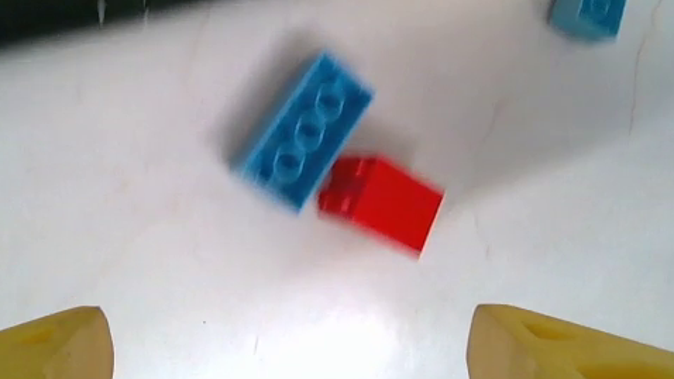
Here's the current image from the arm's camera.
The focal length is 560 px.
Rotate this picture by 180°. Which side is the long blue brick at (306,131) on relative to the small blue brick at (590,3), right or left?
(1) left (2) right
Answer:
2
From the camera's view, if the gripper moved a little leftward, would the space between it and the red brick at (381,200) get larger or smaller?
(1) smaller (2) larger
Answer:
2
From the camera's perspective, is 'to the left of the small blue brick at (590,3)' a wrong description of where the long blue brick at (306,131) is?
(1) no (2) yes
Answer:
1
